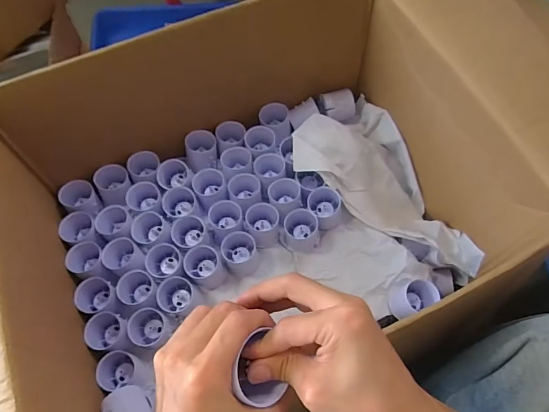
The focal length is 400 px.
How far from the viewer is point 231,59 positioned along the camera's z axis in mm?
742

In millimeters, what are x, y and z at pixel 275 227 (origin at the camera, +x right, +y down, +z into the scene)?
(2, 39, 643)

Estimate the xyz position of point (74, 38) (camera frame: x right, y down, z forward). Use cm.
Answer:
(-41.5, -34.2, 88.9)

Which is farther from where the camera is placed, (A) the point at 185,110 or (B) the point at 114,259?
(A) the point at 185,110

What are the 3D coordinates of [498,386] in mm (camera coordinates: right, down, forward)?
(201, 162, 333)

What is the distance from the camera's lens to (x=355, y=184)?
2.180 ft

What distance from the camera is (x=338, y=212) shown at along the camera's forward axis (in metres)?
0.65

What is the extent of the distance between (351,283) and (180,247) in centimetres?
27.0

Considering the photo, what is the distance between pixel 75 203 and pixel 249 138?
11.89 inches

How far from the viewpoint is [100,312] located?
0.54m

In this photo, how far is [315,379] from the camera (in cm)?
23.3

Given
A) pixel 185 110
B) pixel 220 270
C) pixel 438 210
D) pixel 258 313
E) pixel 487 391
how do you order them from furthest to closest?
pixel 185 110 → pixel 438 210 → pixel 220 270 → pixel 487 391 → pixel 258 313

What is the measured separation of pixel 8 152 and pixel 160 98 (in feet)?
1.01

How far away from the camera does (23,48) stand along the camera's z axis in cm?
81.0

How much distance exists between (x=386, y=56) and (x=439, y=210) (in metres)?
0.26

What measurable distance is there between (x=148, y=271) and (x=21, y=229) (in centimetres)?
16.5

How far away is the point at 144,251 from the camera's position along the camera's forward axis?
0.60 metres

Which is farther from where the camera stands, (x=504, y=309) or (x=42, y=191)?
(x=42, y=191)

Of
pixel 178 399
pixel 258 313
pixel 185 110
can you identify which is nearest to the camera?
pixel 178 399

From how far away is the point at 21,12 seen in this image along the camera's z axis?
2.579 feet

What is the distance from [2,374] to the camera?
329 millimetres

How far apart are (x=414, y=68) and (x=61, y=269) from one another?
1.913 feet

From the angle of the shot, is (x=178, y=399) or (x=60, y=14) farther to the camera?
(x=60, y=14)
